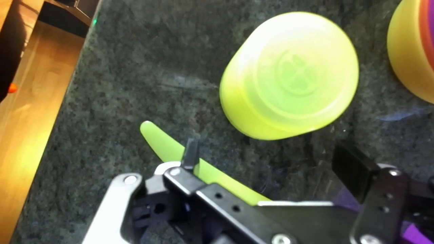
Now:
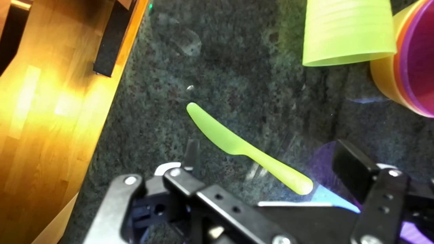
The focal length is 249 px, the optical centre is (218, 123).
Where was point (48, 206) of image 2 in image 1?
out of view
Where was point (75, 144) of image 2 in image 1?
hidden
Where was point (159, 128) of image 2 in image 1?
[105, 157]
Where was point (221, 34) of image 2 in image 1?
[181, 34]
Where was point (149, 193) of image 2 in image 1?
on the gripper
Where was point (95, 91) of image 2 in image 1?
hidden
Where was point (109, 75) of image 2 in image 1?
hidden
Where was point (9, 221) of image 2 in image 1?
out of view
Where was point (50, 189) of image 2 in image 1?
out of view
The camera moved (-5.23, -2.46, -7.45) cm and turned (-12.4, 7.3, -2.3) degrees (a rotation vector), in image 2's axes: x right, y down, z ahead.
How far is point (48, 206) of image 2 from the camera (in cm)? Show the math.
In image 1: out of view, so can't triangulate
Estimated depth: about 122.3 cm
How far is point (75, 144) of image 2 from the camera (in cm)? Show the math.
In image 1: hidden, so can't triangulate
Estimated depth: about 117.1 cm
